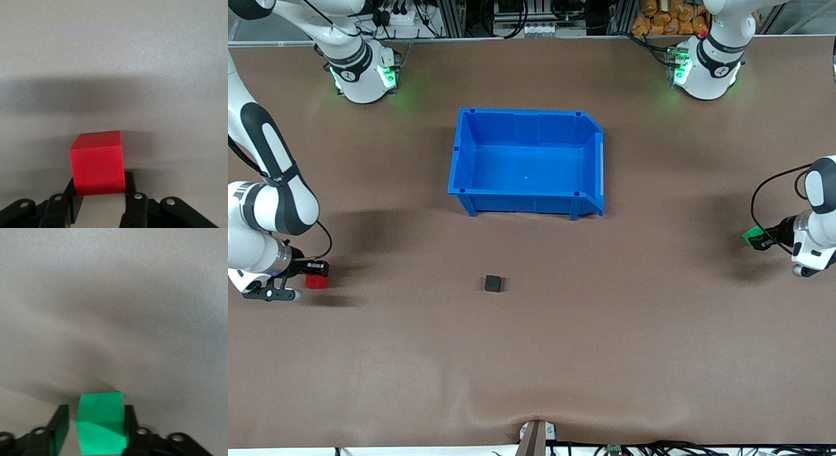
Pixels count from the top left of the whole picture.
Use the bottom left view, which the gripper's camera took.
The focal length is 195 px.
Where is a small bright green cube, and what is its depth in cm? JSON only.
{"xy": [101, 424], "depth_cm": 12.7}
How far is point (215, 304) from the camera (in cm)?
12.5
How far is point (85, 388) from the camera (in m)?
0.15
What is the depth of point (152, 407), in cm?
15.8
